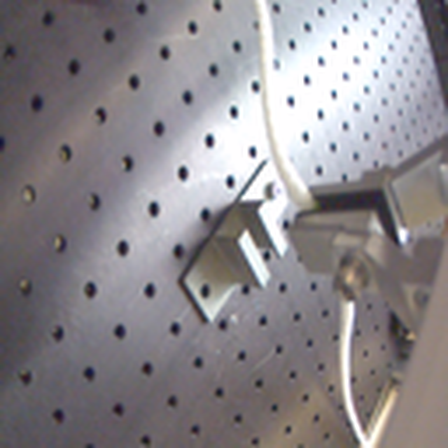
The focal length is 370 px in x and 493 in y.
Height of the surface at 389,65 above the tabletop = 0 millimetres
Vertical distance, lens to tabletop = 189 millimetres
